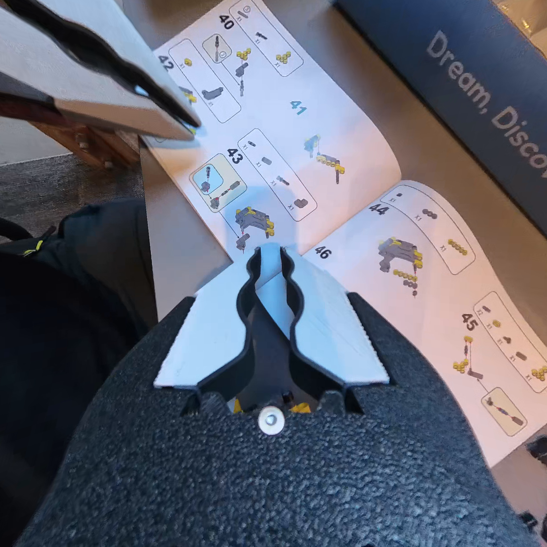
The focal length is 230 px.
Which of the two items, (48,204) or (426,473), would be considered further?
(48,204)

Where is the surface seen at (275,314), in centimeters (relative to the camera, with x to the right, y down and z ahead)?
(0.1, 2.7, 15.0)

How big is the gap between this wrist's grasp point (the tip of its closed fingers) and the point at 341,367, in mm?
97

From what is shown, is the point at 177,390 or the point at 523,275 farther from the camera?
the point at 523,275

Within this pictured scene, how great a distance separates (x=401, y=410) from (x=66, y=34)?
0.693 feet

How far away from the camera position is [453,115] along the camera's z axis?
0.150 meters

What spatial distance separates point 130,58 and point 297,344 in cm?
16.0

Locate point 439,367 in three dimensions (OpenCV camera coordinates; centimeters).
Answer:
(10.7, 6.1, 14.8)

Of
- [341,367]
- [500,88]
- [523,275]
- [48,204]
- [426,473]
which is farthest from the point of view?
[48,204]

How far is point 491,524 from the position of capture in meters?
0.041

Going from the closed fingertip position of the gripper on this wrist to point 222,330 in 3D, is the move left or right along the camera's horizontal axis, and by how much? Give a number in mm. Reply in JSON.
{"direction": "left", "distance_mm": 17}

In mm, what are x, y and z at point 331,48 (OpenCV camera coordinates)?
(42, -164, 167)

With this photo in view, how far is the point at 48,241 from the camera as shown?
0.282 m

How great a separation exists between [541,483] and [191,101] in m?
0.342

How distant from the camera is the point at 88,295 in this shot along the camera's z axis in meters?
0.233

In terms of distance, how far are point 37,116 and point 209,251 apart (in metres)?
0.119

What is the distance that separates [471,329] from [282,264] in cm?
12.9

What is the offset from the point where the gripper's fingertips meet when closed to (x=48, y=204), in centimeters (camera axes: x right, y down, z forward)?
(-86.2, -25.0, 72.8)

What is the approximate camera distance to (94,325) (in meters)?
0.211

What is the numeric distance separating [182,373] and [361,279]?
115mm

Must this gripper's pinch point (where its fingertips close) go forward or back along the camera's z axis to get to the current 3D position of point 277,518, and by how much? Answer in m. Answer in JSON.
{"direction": "back", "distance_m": 0.114}

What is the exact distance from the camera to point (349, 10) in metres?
0.161

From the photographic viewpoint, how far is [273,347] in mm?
154

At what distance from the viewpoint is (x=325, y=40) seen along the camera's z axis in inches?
6.60

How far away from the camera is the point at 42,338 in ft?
0.573

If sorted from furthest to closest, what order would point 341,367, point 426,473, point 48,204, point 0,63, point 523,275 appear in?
point 48,204
point 523,275
point 0,63
point 341,367
point 426,473

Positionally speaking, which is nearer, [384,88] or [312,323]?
[312,323]
